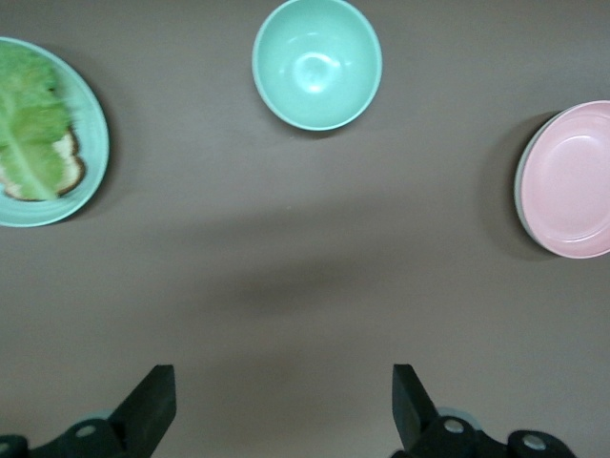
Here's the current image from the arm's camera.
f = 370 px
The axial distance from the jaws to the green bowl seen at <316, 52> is eleven inches.
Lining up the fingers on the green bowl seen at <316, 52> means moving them one inch to the right and ten inches up.
